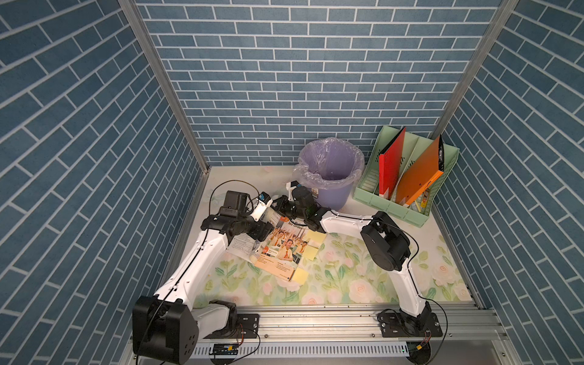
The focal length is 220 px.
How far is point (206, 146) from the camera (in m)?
1.164
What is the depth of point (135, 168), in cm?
74.8
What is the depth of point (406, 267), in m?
0.589
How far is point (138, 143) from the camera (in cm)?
76.5
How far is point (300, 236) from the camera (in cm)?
95.6
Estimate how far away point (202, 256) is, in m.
0.487
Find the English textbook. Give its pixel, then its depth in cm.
(279, 254), 90.1 cm
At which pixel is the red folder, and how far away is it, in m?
(391, 161), 0.888 m
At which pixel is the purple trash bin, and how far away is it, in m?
(328, 166), 1.041 m
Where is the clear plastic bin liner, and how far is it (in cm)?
(325, 163), 102.3 cm
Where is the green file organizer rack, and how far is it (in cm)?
(402, 174), 114.7 cm
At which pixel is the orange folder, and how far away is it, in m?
(424, 171), 0.804 m
